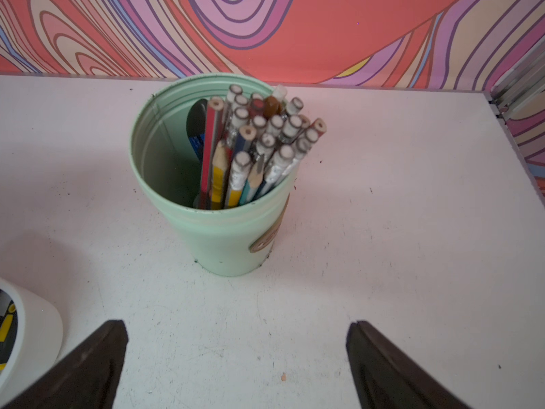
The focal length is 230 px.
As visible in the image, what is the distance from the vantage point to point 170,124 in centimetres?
17.0

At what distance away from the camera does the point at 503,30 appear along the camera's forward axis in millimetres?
381

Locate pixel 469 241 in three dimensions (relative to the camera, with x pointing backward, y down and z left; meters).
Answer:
(-0.310, 0.042, -0.233)

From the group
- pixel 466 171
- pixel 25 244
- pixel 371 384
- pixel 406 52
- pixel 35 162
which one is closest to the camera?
pixel 371 384

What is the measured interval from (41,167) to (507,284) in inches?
23.53

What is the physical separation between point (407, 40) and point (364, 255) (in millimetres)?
324

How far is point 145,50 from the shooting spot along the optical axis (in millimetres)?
378

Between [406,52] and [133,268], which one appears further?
[406,52]

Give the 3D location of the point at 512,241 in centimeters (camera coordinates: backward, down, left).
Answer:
(-31.8, 4.1, -28.3)

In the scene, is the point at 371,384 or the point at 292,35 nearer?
the point at 371,384

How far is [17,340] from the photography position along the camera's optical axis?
15.6 centimetres

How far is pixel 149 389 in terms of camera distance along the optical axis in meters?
0.199

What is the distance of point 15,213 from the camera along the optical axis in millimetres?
249

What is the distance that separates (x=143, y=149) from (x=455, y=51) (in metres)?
0.487

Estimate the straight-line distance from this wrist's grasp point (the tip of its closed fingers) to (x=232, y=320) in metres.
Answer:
0.157

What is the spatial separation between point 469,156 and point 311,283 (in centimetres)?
30.0

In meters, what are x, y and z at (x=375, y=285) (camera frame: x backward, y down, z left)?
(-0.272, 0.084, -0.111)

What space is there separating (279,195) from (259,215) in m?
0.016

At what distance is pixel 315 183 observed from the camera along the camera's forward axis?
32.1 centimetres

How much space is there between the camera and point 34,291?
217 mm

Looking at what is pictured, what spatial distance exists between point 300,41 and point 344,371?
42.3cm

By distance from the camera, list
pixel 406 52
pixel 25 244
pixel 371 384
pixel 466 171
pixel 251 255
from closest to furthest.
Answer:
pixel 371 384, pixel 251 255, pixel 25 244, pixel 466 171, pixel 406 52

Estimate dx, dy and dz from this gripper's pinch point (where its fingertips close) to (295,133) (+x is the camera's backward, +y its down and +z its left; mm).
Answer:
(-10, -80, -22)

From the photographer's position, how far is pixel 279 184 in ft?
0.397

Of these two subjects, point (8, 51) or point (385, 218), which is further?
point (8, 51)

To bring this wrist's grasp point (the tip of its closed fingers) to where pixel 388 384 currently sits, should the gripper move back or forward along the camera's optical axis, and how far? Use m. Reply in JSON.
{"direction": "back", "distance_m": 0.017}

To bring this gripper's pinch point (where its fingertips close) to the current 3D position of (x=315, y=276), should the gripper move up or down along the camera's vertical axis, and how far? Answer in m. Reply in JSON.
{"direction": "down", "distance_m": 0.025}
